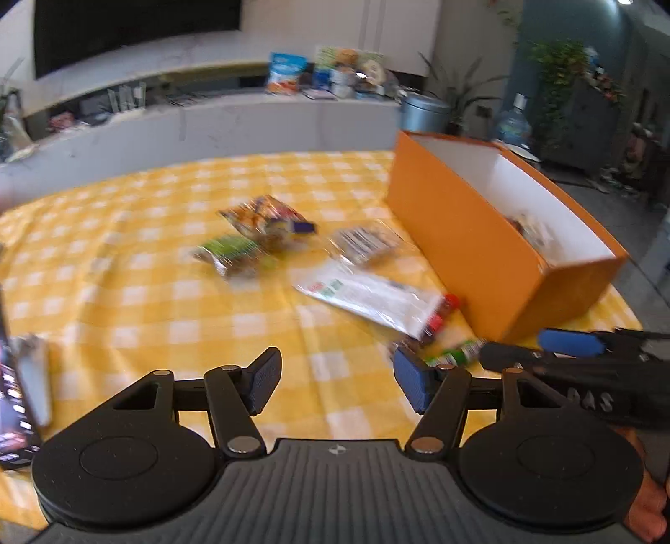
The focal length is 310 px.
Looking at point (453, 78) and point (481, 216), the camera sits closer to point (481, 216).
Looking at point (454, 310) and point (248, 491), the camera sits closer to point (248, 491).
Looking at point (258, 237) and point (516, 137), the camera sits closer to point (258, 237).
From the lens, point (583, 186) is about 2107 mm away.
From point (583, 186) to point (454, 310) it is 2945 mm.
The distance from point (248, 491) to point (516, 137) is 2457 mm.
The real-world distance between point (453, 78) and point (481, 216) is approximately 1985 mm.
